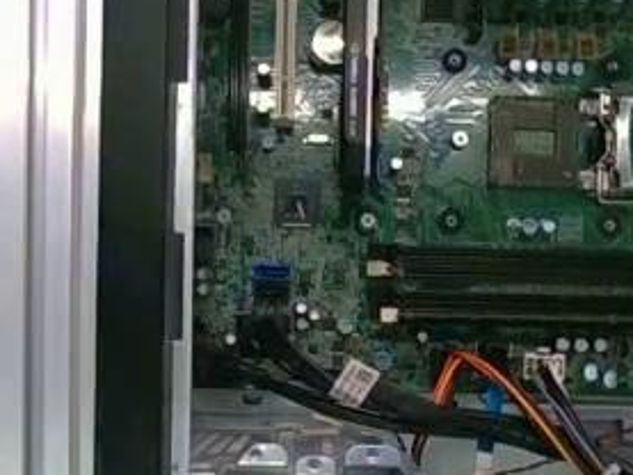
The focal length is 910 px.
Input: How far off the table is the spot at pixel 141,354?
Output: about 17.6 centimetres
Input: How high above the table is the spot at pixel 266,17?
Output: about 2.4 centimetres
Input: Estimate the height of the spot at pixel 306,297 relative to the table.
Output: about 2.0 centimetres
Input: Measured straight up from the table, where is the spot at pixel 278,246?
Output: about 1.9 centimetres
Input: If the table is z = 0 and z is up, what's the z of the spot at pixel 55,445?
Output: about 0.0 centimetres
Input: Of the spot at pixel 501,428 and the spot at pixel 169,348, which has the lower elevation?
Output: the spot at pixel 501,428
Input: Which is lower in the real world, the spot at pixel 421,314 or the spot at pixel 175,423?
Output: the spot at pixel 421,314
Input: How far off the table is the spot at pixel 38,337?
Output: about 0.0 centimetres
